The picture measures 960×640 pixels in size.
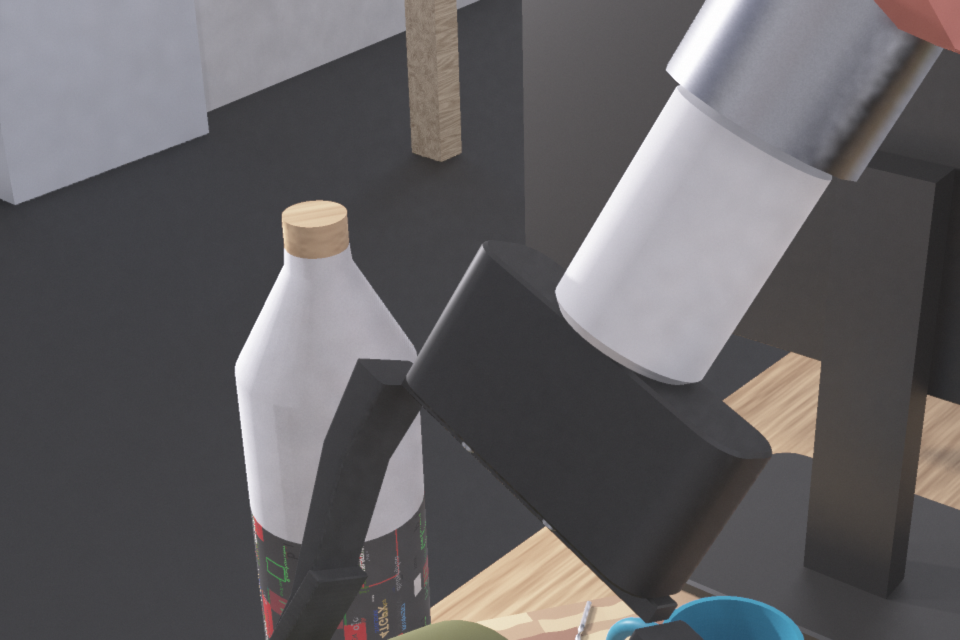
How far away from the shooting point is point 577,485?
409 mm

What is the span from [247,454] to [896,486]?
381 mm

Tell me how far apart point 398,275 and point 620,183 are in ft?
9.684

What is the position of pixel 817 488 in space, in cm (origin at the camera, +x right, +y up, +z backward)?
(20.2, -10.1, -94.0)

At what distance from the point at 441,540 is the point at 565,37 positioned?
1635mm

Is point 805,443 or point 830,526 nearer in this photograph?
point 830,526

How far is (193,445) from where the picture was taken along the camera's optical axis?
109.18 inches

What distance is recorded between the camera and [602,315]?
1.311 feet

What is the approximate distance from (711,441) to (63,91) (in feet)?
11.673

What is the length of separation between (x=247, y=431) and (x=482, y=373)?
34.3 cm

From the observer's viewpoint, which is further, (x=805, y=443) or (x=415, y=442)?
(x=805, y=443)

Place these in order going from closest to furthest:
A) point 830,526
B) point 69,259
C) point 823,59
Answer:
point 823,59 → point 830,526 → point 69,259

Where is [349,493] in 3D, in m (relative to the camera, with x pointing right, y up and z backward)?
(-0.039, -0.052, -0.474)

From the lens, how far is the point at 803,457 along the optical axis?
1.078m

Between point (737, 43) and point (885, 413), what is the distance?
21.79 inches

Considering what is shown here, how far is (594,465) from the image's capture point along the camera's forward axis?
0.407m

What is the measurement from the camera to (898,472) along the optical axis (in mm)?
898

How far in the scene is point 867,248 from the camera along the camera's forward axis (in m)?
0.854

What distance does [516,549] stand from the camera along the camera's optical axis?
101.1 centimetres

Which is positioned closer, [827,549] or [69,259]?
[827,549]

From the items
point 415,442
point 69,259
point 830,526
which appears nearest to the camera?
point 415,442

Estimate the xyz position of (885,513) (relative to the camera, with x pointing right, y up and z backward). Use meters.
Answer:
(0.237, -0.113, -0.915)

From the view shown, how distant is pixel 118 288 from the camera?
333.1 cm
